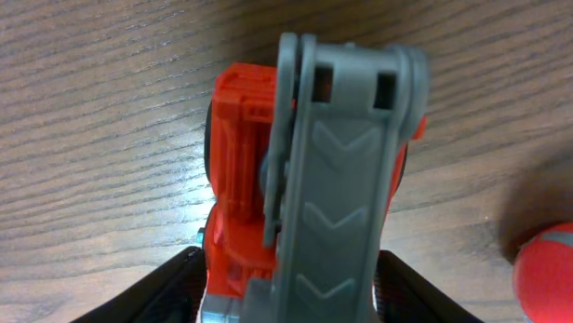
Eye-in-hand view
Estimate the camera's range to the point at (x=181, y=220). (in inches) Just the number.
5.4
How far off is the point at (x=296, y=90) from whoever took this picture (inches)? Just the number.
2.4
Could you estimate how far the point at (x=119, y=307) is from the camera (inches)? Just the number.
2.5
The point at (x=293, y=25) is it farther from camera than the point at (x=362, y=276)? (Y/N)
Y
